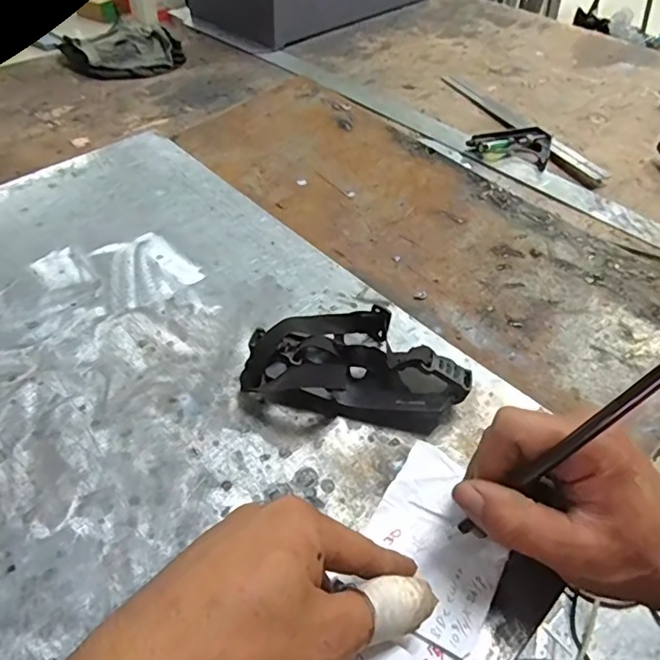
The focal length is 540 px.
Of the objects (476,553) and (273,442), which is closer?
(476,553)

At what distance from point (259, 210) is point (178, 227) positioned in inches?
2.92

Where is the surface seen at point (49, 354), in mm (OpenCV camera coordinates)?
(-195, 17, 372)

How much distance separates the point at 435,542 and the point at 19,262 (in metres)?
0.382

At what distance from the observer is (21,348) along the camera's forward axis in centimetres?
37.4

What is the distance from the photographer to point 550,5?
1853mm

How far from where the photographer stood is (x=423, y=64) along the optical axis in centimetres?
80.0

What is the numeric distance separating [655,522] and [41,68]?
0.890 m

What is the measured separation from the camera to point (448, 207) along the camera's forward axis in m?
0.518

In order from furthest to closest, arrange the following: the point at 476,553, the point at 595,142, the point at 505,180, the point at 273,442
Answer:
the point at 595,142 > the point at 505,180 > the point at 273,442 > the point at 476,553

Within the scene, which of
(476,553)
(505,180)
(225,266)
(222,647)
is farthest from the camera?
(505,180)

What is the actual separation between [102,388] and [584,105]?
69.5 cm

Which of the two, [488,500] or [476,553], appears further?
[476,553]

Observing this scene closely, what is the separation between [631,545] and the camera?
237mm

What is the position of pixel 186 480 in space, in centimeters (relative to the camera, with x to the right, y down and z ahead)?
(-8.4, 8.9, 31.6)

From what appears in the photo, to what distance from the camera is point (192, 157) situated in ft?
1.795

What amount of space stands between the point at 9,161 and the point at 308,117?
0.327 metres

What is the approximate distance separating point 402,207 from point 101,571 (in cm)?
39.0

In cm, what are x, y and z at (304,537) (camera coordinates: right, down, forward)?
(-1.0, 8.4, 21.7)

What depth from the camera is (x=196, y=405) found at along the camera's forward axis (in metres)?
0.352

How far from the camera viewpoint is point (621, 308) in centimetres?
43.3

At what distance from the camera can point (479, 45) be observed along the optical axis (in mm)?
862

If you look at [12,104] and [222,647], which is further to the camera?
[12,104]
